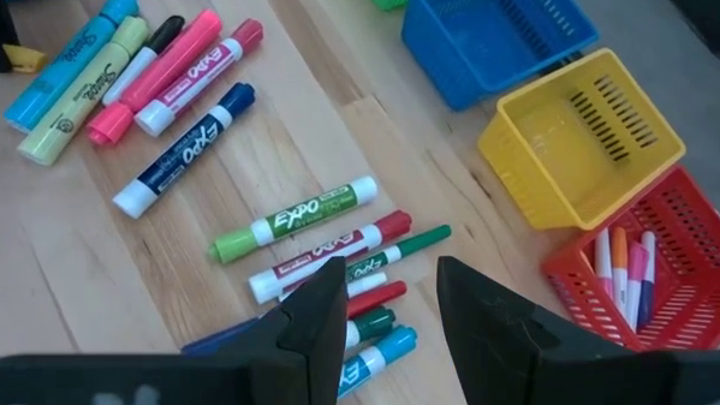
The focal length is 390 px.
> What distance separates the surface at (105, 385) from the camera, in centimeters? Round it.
4
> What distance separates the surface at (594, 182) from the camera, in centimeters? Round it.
36
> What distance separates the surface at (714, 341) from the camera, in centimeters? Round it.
28
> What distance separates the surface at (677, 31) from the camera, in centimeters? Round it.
201
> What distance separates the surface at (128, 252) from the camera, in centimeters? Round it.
24
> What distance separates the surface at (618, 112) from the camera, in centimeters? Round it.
36
